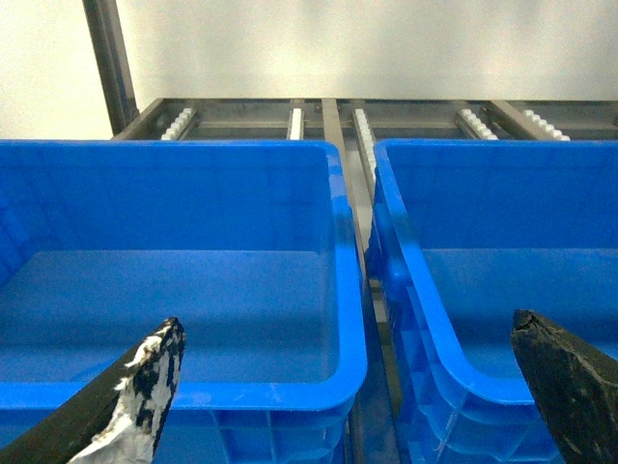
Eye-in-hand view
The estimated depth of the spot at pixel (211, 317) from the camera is 45 cm.
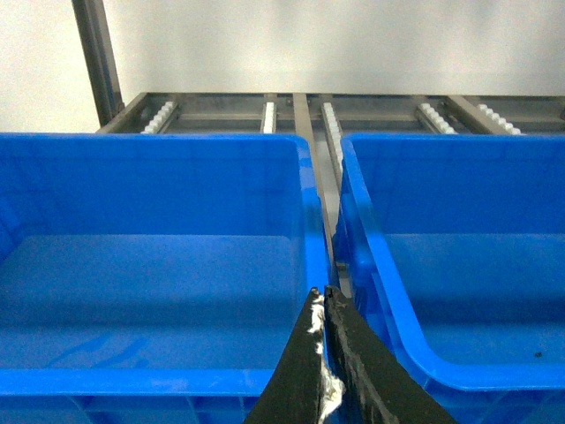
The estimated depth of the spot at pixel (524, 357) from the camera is 39 cm.
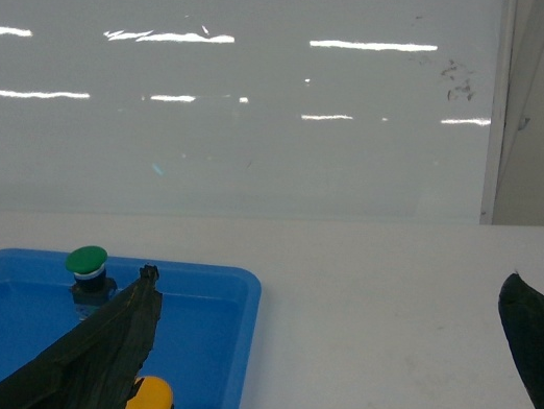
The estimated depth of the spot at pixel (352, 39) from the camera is 57 cm.
